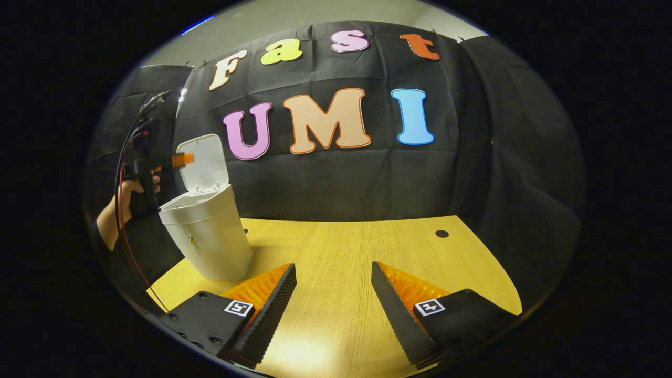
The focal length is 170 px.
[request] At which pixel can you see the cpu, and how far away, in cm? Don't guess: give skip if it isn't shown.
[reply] skip
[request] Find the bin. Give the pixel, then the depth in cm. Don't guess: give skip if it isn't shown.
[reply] (207, 236), 32.6 cm
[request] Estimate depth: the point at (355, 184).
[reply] 70.7 cm
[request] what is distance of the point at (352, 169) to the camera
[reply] 68.6 cm
